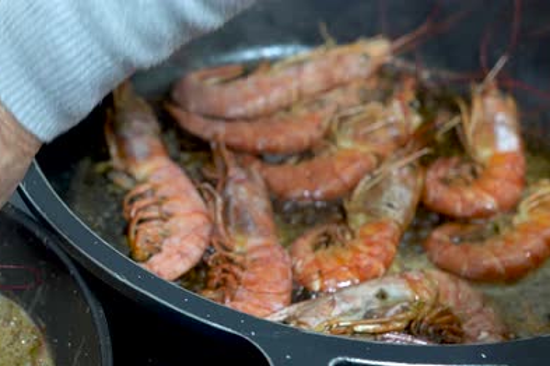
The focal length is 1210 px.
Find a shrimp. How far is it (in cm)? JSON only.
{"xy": [403, 309], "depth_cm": 64.1}
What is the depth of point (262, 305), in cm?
65.0
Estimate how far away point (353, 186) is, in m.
0.734
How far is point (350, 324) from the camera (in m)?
0.635
